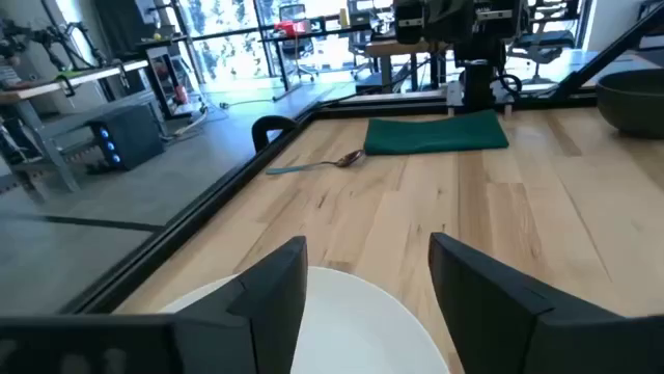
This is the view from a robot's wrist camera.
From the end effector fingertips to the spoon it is 17.6 inches.
